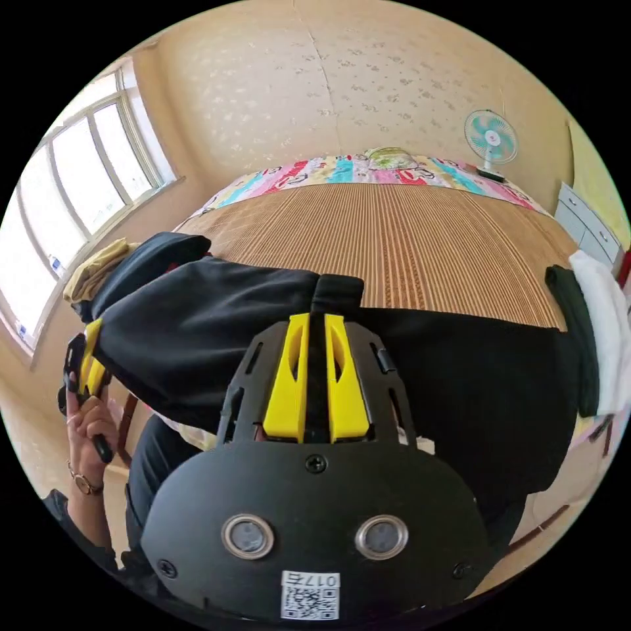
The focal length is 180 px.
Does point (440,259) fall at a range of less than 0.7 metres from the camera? yep
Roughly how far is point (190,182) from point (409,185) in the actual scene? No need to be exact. Just about 2.02 metres.
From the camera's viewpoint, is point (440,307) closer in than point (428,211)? yep
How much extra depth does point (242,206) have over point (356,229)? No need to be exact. I'd say 0.34 metres.
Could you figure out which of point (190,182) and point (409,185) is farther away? I'd go with point (190,182).
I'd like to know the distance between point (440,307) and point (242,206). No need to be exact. Somewhere around 1.00 metres.
